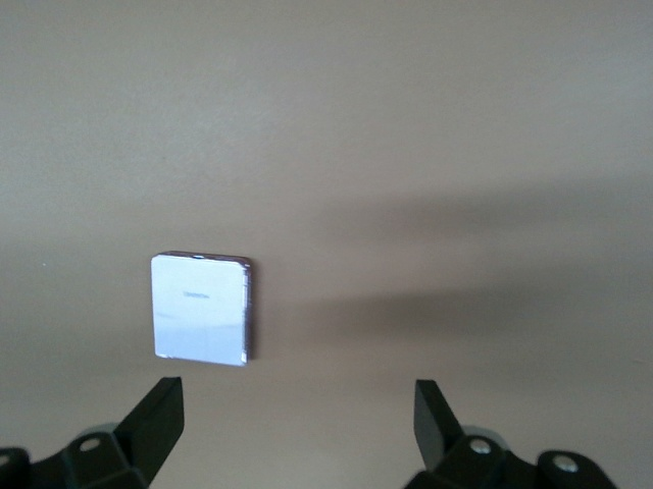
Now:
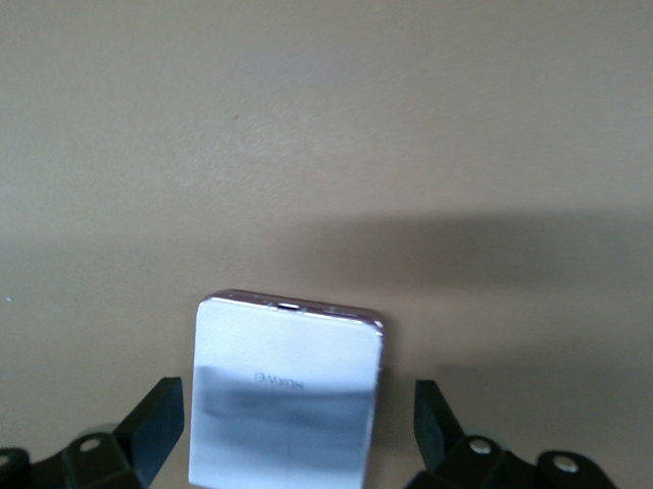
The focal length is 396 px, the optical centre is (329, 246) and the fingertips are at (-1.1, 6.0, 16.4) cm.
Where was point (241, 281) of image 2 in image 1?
[175, 245]
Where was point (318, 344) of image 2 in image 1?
[214, 275]
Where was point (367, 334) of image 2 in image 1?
[238, 269]
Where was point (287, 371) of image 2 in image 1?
[200, 289]
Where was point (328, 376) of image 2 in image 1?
[220, 292]
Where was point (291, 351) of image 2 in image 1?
[201, 280]
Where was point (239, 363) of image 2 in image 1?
[175, 288]
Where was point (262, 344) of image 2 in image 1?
[186, 277]
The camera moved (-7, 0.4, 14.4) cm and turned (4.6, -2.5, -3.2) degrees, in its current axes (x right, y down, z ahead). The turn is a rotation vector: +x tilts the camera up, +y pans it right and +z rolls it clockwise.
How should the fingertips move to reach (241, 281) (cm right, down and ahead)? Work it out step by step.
In image 1: (175, 245)
Lens distortion: small
Without the rotation = (175, 245) rotated by (-4.6, 2.5, 3.2) degrees = (194, 269)
Shift in x = 194 − 241 = -47 px
Pixels from centre = 194 − 329 = -135 px
Depth = (focal length × move right − pixels from centre × move ahead) / shift = (396 × (-7) − (-135) × 14.4) / (-47) = (-2772 − (-1944)) / (-47) = -828 / (-47) = 17.6 cm
Right of the camera = (x − centre x) × depth / focal length = (241 − 329) × 17.6 / 396 = -3.9 cm
Down from the camera = (y − centre y) × depth / focal length = (281 − 246) × 17.6 / 396 = 1.6 cm
From the fingertips = (right, down, depth) − fingertips = (-3.9, 1.6, 17.6) − (-1.1, 6.0, 16.4) = (-2.8, -4.4, 1.2) cm
Is that point where the fingertips would close? no
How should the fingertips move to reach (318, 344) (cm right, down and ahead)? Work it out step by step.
In image 1: (214, 275)
Lens distortion: small
Without the rotation = (214, 275) rotated by (-4.6, 2.5, 3.2) degrees = (229, 301)
Shift in x = 229 − 318 = -89 px
Pixels from centre = 229 − 329 = -100 px
Depth = (focal length × move right − pixels from centre × move ahead) / shift = (396 × (-7) − (-100) × 14.4) / (-89) = (-2772 − (-1440)) / (-89) = -1332 / (-89) = 15.0 cm
Right of the camera = (x − centre x) × depth / focal length = (318 − 329) × 15.0 / 396 = -0.4 cm
Down from the camera = (y − centre y) × depth / focal length = (344 − 246) × 15.0 / 396 = 3.7 cm
From the fingertips = (right, down, depth) − fingertips = (-0.4, 3.7, 15.0) − (-1.1, 6.0, 16.4) = (0.7, -2.3, -1.4) cm
Is that point where the fingertips would close? no
